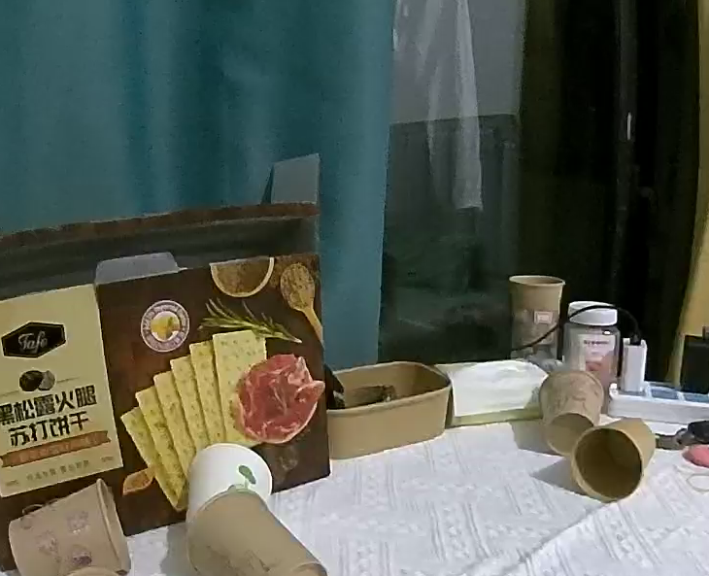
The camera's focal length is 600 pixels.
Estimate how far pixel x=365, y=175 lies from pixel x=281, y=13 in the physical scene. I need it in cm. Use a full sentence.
Going straight from pixel x=281, y=13 to pixel x=365, y=175 covers 19.4 centimeters.
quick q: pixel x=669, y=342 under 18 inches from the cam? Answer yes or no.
No
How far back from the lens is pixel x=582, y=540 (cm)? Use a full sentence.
The distance from the camera to pixel x=582, y=540 is 41.6 centimeters.
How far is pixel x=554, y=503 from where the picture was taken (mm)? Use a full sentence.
The camera sees pixel x=554, y=503 at a depth of 478 millimeters.
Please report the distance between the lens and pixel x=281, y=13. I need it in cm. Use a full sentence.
The range from the camera to pixel x=281, y=13 is 55.6 centimeters.
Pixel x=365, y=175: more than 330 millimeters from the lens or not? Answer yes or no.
Yes
